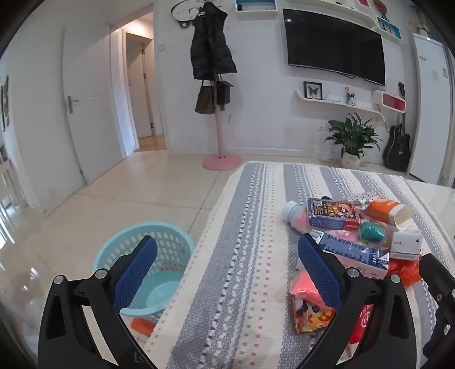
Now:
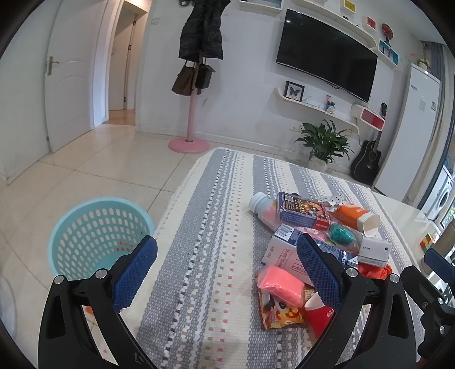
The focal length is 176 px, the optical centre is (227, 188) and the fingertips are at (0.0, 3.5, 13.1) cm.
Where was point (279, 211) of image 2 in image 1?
[309, 217]
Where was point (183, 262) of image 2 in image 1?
[221, 275]
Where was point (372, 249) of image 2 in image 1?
[403, 243]
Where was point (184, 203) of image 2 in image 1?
[220, 220]
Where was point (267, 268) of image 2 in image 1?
[300, 274]
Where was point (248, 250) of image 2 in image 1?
[282, 258]
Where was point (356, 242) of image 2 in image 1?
[387, 238]
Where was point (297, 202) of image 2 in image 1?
[325, 206]
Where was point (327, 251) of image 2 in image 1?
[356, 251]
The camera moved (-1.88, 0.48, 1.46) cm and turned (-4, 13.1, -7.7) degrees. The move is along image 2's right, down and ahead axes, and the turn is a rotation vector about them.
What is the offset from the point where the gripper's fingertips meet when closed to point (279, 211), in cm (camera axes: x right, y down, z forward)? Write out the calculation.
In image 1: (309, 217)
Lens distortion: too large to triangulate
Estimated depth ≈ 26.0 cm
Right of the camera ≈ 8.1 cm
Down from the camera ≈ 3.6 cm
Offset = (right, down, depth) − fingertips = (8.1, 3.6, 26.0) − (0.0, 3.5, 13.1) = (8.1, 0.1, 12.9) cm
Would the fingertips close on that exact spot? no
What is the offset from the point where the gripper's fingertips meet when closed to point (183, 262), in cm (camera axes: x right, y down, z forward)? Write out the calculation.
In image 1: (221, 275)
Lens distortion: too large to triangulate
Estimated depth ≈ 22.2 cm
Right of the camera ≈ -6.0 cm
Down from the camera ≈ 10.3 cm
Offset = (right, down, depth) − fingertips = (-6.0, 10.3, 22.2) − (0.0, 3.5, 13.1) = (-6.0, 6.8, 9.1) cm
Would the fingertips close on that exact spot? no
